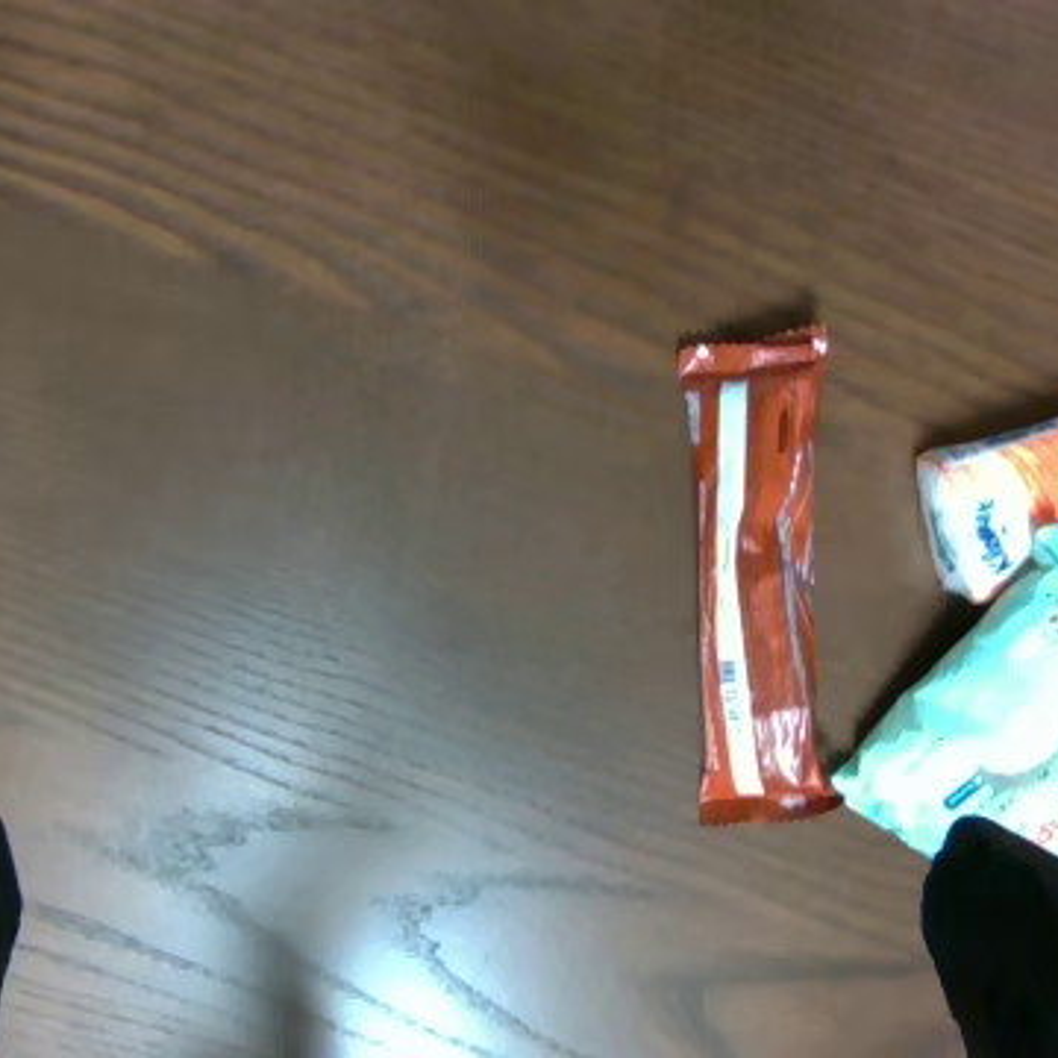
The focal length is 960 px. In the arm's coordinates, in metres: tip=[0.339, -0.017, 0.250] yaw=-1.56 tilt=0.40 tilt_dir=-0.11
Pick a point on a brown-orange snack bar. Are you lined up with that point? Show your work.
Brown-orange snack bar: at (750, 380)
Where the gripper would land: (429, 580)
Gap right in the image ≈ 0.113 m
Gap up in the image ≈ 0.074 m
Image right, in the arm's axes = (cos(yaw), sin(yaw)) = (cos(-1.56), sin(-1.56)) = (0.011, -1.000)
Image up, in the arm's axes = (-sin(yaw), cos(yaw)) = (1.000, 0.011)
Move = gap right * image right + gap up * image up = 0.113 * (0.011, -1.000) + 0.074 * (1.000, 0.011) = (0.075, -0.112) m
Goal = tip + move = (0.339, -0.017) + (0.075, -0.112) = (0.414, -0.129) m
Length of the move = sqrt(0.075^2 + (-0.112)^2) = 0.135 m
Lined up (within 0.02 m)? 0.135 >= 0.02, so no
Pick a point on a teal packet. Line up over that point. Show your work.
Teal packet: at (1012, 739)
Where the gripper would land: (429, 580)
Gap right in the image ≈ 0.199 m
Gap up in the image ≈ -0.049 m
Image right, in the arm's axes = (cos(yaw), sin(yaw)) = (cos(-1.56), sin(-1.56)) = (0.011, -1.000)
Image up, in the arm's axes = (-sin(yaw), cos(yaw)) = (1.000, 0.011)
Move = gap right * image right + gap up * image up = 0.199 * (0.011, -1.000) + (-0.049) * (1.000, 0.011) = (-0.047, -0.200) m
Goal = tip + move = (0.339, -0.017) + (-0.047, -0.200) = (0.292, -0.217) m
Length of the move = sqrt((-0.047)^2 + (-0.200)^2) = 0.205 m
Lined up before moving (within 0.02 m)? 0.205 >= 0.02, so no
